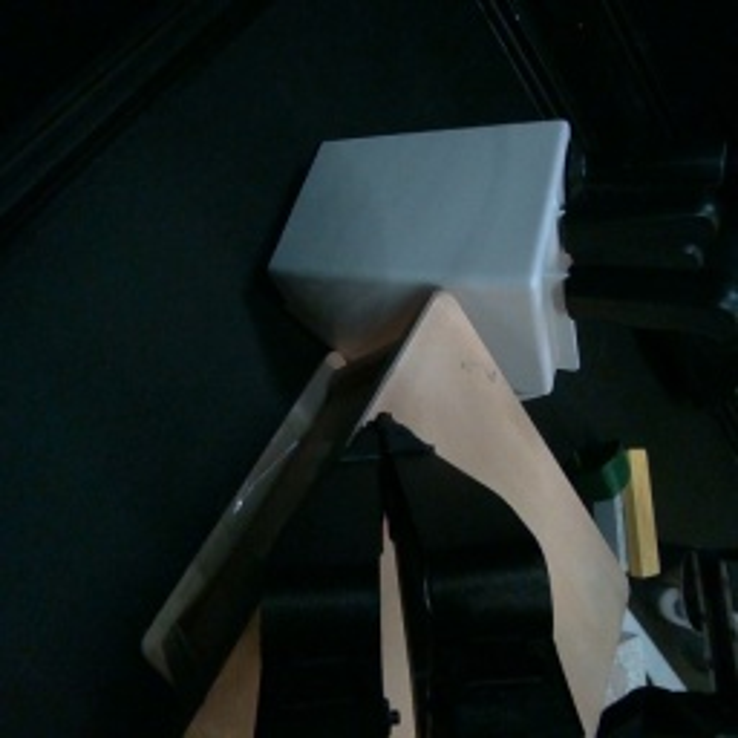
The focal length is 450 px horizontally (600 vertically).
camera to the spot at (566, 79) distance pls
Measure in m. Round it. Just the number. 0.41
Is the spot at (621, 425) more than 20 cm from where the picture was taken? yes
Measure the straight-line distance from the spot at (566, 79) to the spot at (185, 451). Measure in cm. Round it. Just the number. 40
